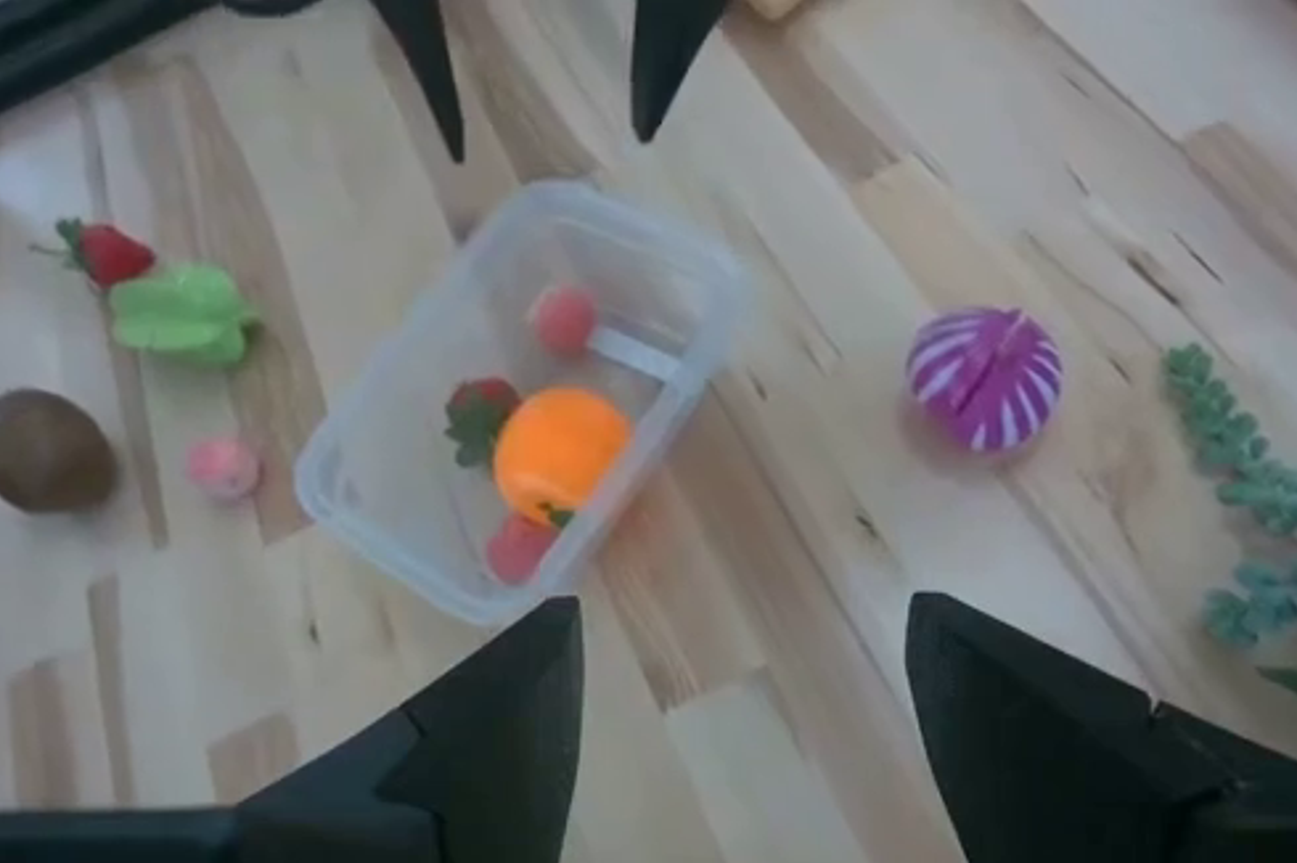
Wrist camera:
Sweeping the purple striped ball farther from the strawberry at <483, 403>: fingers go on which side of the purple striped ball, left or right, in the camera view?
=> Left.
Measured horizontally, which is nearer the right border of the photo: the strawberry at <483, 403> or the purple striped ball?
=> The purple striped ball.
